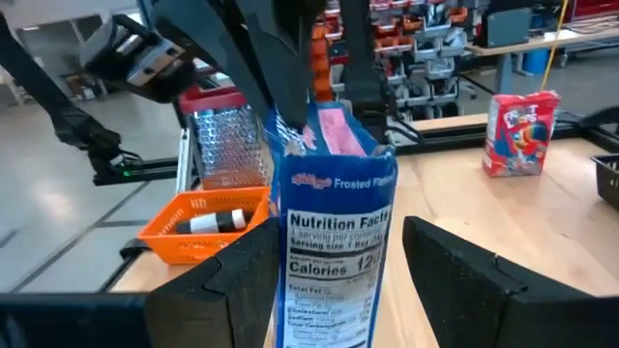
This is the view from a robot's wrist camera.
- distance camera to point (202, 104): 0.43 meters.
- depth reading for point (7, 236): 2.37 meters.
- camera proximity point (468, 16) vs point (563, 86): Point (468, 16).
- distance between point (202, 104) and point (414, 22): 1.96 meters.
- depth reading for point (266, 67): 0.13 meters.
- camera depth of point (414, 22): 1.98 meters.
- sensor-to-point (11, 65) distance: 0.55 meters.
